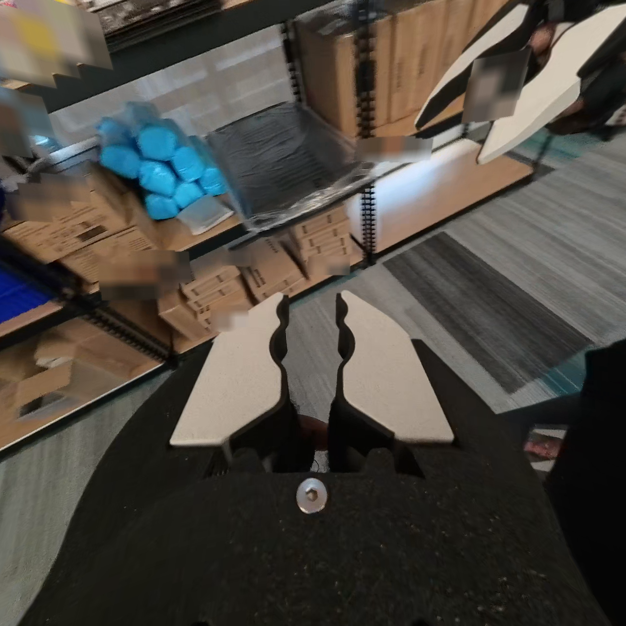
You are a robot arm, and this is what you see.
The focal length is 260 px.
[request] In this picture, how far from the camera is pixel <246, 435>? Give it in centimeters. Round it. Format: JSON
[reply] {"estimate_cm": 7}
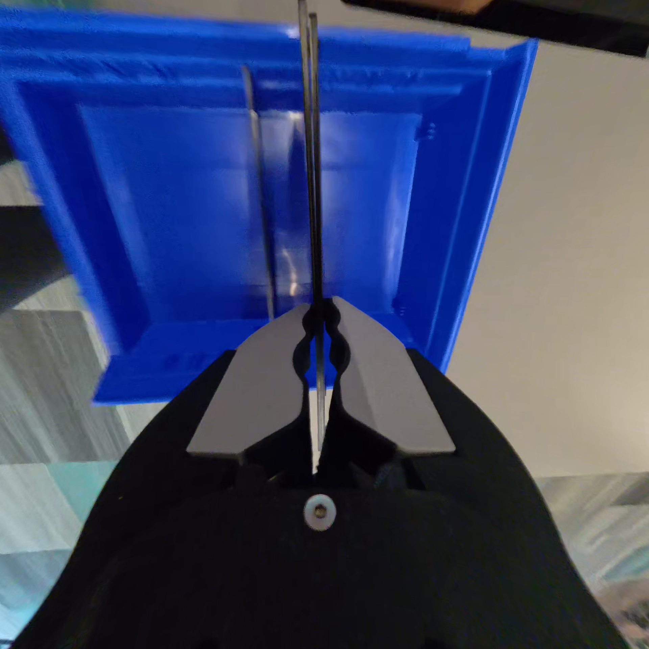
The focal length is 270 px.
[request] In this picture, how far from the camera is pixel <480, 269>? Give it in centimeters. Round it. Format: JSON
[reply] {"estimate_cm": 30}
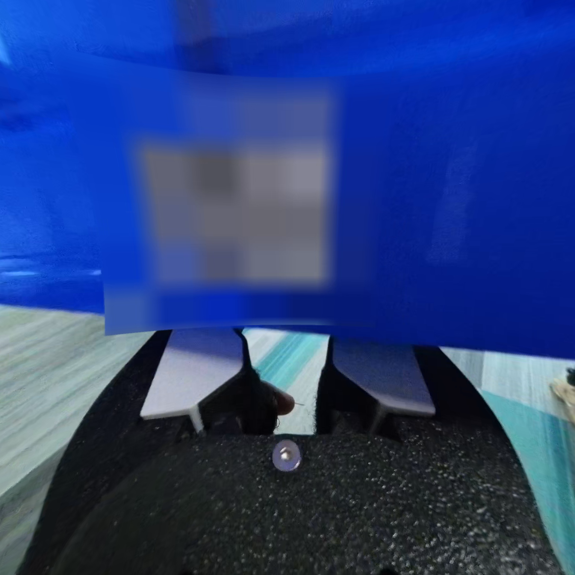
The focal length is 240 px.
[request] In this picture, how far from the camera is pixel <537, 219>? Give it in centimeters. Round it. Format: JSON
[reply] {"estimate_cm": 5}
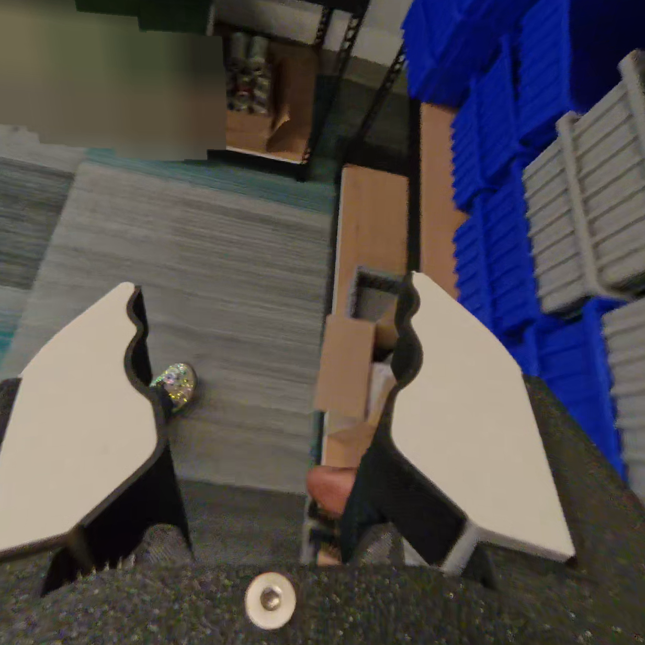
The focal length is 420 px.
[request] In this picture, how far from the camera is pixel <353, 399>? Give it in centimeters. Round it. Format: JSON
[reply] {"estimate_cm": 94}
